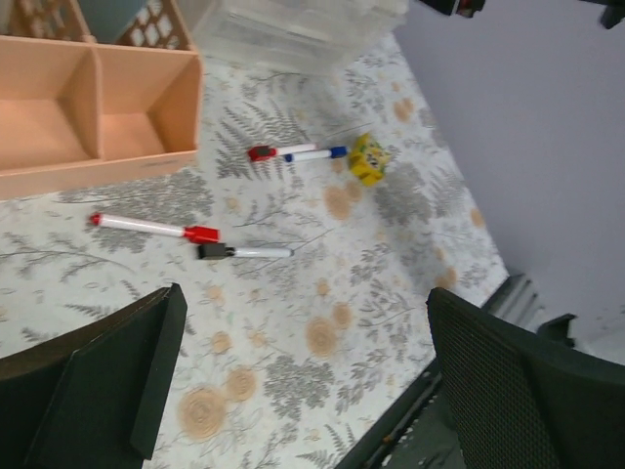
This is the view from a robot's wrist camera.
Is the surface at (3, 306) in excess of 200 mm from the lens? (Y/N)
Y.
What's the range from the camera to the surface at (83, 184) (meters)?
0.320 m.
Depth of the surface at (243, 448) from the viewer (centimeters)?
33.9 cm.
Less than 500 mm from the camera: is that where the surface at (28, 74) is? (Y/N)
Y.
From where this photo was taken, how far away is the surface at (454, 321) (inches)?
4.8 in.
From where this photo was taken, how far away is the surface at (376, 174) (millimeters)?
570 mm.
